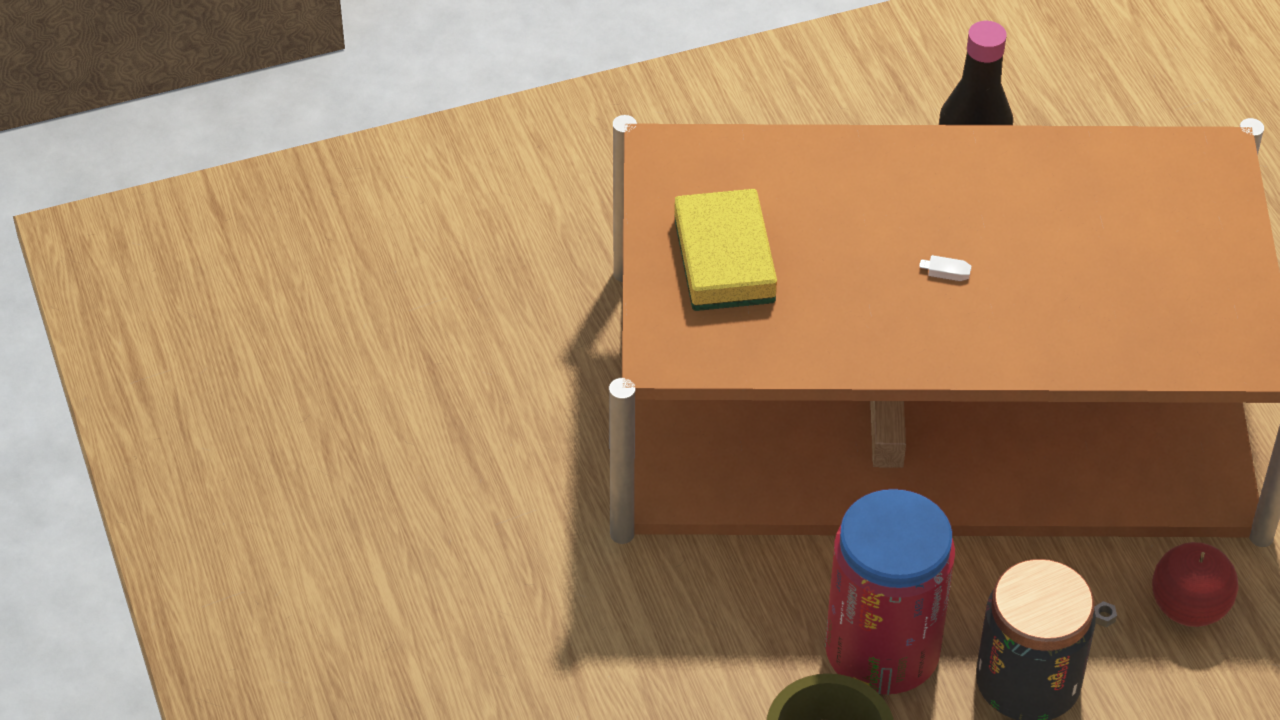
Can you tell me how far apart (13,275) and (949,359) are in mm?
1540

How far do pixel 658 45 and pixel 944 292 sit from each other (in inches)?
57.93

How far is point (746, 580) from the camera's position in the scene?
222.0 cm

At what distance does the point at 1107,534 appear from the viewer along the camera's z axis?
2.246 m

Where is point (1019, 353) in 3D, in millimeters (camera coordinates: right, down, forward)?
(281, -5, 2136)

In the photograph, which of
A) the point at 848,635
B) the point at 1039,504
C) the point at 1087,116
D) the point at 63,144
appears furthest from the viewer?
the point at 63,144

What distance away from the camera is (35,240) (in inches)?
96.32

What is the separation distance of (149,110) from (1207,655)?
5.788 ft

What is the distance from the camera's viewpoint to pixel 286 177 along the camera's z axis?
249.6 centimetres

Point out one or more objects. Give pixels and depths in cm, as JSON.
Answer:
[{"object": "jar", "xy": [889, 590], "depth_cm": 205.2}, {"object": "plug", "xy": [946, 268], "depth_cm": 217.9}]

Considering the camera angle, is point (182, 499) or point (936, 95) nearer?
point (182, 499)

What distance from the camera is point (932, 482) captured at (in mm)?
2266

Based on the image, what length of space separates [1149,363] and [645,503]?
40.6cm

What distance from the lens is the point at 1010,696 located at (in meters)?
2.113

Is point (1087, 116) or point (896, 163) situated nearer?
point (896, 163)

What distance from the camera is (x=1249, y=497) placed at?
225.8 cm

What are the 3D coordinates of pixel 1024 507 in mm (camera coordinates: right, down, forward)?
(300, 115, 2250)

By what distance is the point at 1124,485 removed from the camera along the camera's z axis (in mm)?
2265
